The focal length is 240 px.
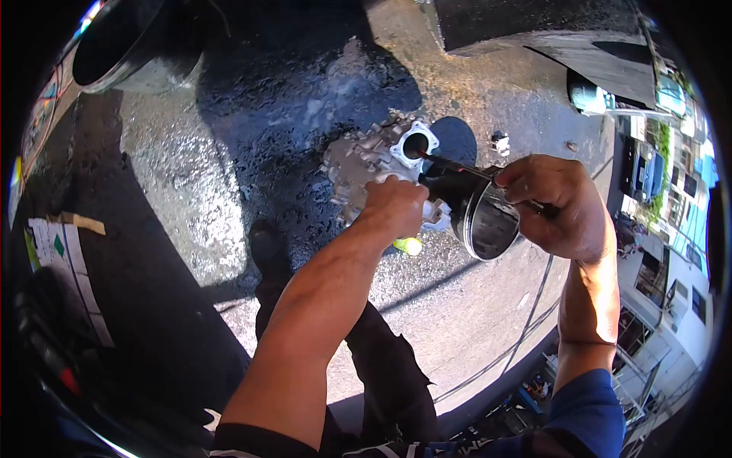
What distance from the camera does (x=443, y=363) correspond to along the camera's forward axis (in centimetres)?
173.4

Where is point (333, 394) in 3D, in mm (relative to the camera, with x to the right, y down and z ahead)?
(-236, 1096, 1388)

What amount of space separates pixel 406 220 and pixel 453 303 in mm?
1218

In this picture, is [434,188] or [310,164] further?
[434,188]

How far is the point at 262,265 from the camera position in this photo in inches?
31.39

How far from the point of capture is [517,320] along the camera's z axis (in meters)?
2.065

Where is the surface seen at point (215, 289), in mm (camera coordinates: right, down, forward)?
(-589, 196, 767)

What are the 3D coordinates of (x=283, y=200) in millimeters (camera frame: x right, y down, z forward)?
(-274, -127, 734)

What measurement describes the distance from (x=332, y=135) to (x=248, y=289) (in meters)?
0.643

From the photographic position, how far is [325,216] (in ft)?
2.653

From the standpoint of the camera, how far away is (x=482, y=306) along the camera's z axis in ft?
5.030

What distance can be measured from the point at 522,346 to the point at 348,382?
3119mm

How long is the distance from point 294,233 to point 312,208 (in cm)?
11.0

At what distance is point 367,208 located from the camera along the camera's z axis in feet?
1.070

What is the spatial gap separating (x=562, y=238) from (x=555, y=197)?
0.036m

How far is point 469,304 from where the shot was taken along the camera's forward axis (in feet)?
4.706

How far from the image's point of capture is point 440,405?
2468 mm

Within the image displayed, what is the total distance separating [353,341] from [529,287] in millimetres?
1997

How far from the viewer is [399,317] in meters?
1.212
